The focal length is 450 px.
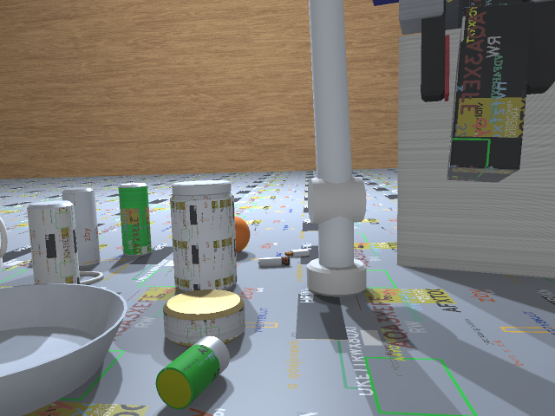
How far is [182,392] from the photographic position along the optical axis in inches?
13.06

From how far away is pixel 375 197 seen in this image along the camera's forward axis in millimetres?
1685

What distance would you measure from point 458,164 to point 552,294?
0.48 meters

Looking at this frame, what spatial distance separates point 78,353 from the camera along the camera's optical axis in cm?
33.9

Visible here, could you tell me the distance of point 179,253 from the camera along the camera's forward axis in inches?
23.77

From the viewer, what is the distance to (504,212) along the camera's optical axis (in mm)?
667

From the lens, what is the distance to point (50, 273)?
1.738ft

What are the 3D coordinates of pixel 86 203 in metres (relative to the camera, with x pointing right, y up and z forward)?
(-0.322, 0.008, 0.745)

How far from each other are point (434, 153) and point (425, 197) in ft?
0.22

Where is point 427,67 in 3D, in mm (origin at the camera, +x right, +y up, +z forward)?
(77, 72, 238)

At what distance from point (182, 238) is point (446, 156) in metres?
0.40

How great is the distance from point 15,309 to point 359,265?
0.42m

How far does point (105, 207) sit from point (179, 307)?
1.25 metres

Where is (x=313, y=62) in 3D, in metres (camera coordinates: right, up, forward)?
(0.047, 0.194, 0.610)

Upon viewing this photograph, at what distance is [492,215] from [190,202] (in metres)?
0.43

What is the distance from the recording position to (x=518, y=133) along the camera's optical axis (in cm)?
19.7

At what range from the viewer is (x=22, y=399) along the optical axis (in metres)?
0.32

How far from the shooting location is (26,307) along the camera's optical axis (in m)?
0.49
